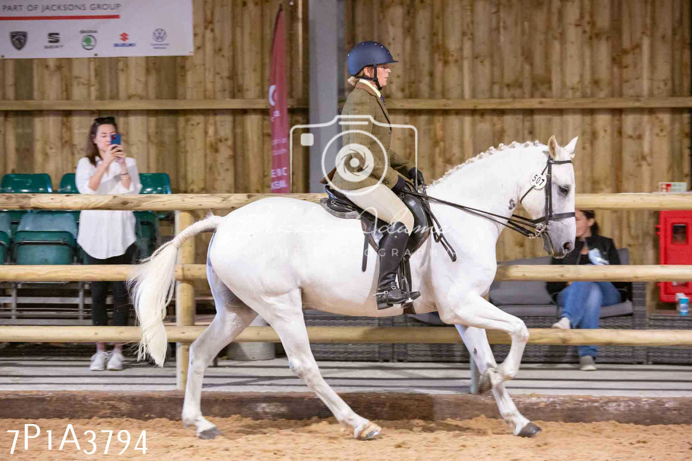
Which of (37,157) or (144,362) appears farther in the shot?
(37,157)

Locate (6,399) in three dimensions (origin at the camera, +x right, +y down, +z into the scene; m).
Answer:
(-2.20, 1.10, 9.61)

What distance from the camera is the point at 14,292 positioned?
1332 centimetres

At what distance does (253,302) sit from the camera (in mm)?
8602

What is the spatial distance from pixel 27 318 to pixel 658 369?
5660 mm

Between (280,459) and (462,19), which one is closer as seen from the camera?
(280,459)

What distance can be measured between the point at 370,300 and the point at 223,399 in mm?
1616

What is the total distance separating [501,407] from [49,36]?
38.4ft

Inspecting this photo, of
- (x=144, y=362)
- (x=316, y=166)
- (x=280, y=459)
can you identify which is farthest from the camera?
(x=316, y=166)

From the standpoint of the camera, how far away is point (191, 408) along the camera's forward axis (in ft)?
29.3

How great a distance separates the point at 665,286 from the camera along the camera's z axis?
17.8 m

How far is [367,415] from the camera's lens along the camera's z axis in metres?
9.56

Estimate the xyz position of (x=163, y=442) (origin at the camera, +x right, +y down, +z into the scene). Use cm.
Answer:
(-106, 123, 861)

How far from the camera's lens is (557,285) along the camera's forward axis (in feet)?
42.4

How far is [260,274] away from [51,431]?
68.6 inches

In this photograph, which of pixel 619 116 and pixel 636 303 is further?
pixel 619 116

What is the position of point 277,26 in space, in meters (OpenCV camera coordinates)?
(-0.75, -2.21, 16.06)

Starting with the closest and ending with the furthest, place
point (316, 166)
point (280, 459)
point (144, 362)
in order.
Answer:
1. point (280, 459)
2. point (144, 362)
3. point (316, 166)

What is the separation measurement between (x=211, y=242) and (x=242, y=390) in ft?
5.91

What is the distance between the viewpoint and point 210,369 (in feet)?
39.4

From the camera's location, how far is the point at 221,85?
19.2 m

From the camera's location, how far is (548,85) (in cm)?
1894

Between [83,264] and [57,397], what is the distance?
4.12m
